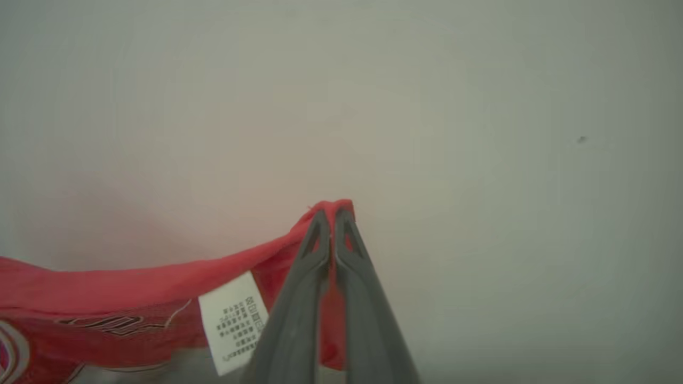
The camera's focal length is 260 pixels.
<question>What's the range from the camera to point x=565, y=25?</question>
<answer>Approx. 216 millimetres.</answer>
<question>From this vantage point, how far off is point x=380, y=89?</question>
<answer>Approx. 252 millimetres.</answer>
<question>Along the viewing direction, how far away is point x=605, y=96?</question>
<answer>Approx. 234 millimetres.</answer>
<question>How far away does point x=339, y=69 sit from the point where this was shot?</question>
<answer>Approx. 248 millimetres.</answer>
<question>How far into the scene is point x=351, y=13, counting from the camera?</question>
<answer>Approx. 232 millimetres.</answer>
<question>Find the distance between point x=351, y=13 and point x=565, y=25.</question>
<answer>Approx. 190 millimetres.</answer>
